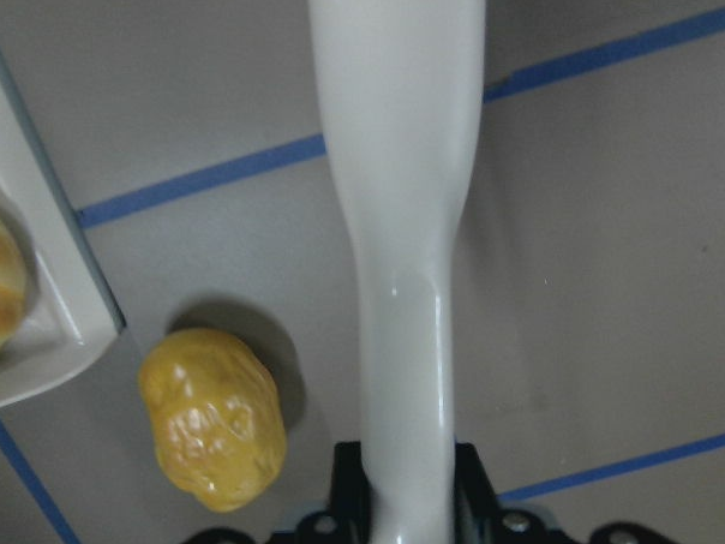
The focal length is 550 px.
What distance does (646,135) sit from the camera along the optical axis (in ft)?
0.86

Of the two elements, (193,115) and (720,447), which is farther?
(720,447)

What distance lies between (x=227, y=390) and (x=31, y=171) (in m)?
0.13

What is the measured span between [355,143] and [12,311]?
0.704 ft

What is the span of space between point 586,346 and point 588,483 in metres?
0.10

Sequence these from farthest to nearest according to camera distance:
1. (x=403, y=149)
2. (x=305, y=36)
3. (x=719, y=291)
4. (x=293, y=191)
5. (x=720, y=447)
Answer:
(x=720, y=447), (x=719, y=291), (x=293, y=191), (x=305, y=36), (x=403, y=149)

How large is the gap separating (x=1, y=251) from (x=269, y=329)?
4.99 inches

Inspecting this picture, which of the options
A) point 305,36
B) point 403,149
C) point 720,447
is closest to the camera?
point 403,149

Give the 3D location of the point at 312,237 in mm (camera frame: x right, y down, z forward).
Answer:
(-24, -17, 273)

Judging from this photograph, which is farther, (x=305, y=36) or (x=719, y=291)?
(x=719, y=291)

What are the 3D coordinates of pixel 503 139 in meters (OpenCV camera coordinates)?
(0.066, -0.062, 0.260)

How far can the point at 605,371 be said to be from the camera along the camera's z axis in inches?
12.18

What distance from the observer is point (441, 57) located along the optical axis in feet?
0.39

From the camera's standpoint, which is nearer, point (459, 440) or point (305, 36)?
point (305, 36)

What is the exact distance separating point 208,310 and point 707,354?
27.5 centimetres

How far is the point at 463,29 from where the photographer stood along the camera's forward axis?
0.12m

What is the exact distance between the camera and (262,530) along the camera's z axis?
341 mm

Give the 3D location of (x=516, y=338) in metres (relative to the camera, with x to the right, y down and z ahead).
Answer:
(0.083, 0.036, 0.299)

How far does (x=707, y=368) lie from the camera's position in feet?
1.02

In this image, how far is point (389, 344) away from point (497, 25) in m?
0.17

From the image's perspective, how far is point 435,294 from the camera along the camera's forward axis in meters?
0.13

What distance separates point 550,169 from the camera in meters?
0.27

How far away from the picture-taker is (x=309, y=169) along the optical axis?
0.26m
